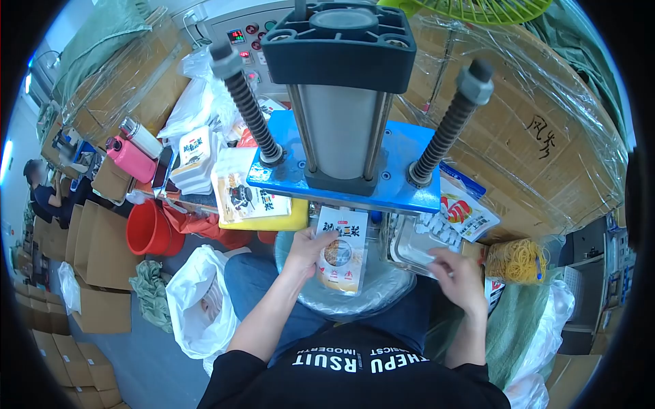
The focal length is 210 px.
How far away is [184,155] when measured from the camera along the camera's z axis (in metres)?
0.488

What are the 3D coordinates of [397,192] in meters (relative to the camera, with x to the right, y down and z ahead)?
(0.084, -0.010, 0.226)

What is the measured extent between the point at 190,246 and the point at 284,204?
117.1 centimetres

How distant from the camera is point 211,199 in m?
0.500

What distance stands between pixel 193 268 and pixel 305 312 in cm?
49.9

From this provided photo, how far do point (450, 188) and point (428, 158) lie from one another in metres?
0.181

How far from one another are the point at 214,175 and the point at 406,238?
431mm

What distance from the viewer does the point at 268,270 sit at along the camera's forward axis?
51.9 centimetres

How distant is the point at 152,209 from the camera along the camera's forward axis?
930mm

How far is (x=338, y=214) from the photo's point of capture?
1.305ft

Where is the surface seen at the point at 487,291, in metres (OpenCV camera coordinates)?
(0.358, 0.197, 0.318)

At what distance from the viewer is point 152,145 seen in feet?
1.770

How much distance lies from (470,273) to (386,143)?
9.09 inches

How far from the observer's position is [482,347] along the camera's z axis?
0.723ft

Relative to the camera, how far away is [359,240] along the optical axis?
0.378 m

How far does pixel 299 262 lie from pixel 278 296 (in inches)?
2.77

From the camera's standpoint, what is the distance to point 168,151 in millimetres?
589

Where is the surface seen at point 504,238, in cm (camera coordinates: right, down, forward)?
(37.0, 7.7, 30.2)
